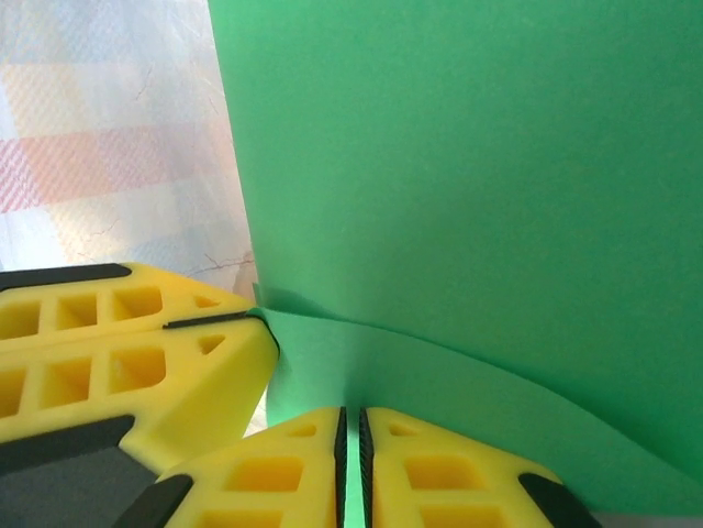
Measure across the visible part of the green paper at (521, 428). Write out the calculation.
Actual size ≈ 7.8 cm
Endpoints: (280, 364), (679, 470)
Size in pixels = sqrt((679 - 280)^2 + (470 - 364)^2) = 413 px
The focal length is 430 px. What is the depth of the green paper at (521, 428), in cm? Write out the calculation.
Distance from the camera = focal length * actual size / size in pixels = 430 * 7.8 / 413 = 8.1 cm
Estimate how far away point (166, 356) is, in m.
0.09
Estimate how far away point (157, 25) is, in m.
0.10
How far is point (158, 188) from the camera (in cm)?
13.3
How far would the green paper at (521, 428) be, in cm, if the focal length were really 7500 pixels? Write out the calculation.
Distance from the camera = focal length * actual size / size in pixels = 7500 * 7.8 / 413 = 141.6 cm
